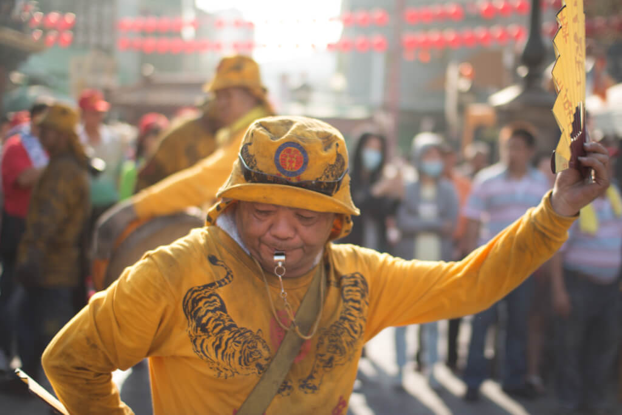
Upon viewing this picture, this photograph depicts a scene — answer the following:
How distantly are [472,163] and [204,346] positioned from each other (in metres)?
7.62

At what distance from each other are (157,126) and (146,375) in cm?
314

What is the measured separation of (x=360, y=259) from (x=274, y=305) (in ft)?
1.32

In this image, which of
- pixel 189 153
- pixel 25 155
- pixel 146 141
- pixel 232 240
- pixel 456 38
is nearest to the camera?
pixel 232 240

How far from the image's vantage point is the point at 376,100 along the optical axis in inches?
1667

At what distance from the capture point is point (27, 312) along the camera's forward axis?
4.37 meters

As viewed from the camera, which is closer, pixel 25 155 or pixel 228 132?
pixel 228 132

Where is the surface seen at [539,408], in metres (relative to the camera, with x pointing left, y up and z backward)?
(-1.76, -1.55, -5.00)

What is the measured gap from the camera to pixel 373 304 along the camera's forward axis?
2162mm

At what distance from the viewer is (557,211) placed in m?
1.96

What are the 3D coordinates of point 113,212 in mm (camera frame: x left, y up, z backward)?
(966, -27, -3164)

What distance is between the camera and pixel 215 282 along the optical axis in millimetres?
1866

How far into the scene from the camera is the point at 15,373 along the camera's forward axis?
1737mm

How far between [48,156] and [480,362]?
3.66 meters

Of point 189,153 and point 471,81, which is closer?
point 189,153

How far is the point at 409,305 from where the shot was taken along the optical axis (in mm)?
2172

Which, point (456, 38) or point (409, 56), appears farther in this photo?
point (409, 56)

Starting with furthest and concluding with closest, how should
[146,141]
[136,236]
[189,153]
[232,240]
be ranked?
[146,141] → [189,153] → [136,236] → [232,240]

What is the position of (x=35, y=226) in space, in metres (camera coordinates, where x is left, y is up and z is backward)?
(1.76, -0.12, -4.14)

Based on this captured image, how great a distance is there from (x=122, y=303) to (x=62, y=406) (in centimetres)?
35

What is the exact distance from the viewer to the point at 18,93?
9.80m

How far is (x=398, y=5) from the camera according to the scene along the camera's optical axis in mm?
18875

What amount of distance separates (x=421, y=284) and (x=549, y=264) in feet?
11.6
